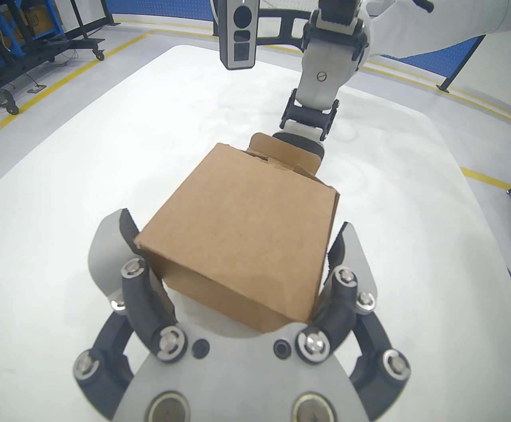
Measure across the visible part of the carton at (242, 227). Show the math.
Real size ≈ 8.1 cm
Endpoints: (173, 193), (323, 266)
Size in the image = √((323 − 173)² + (266 − 193)²) = 167 px
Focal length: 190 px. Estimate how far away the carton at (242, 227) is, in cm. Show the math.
Depth = focal length × real size ÷ size in the image = 190 × 8.1 ÷ 167 = 9.2 cm
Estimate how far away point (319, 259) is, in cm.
8.9
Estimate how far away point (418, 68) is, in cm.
216.3
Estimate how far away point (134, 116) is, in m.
0.26
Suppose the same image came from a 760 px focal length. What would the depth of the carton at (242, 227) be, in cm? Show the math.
Depth = focal length × real size ÷ size in the image = 760 × 8.1 ÷ 167 = 36.9 cm
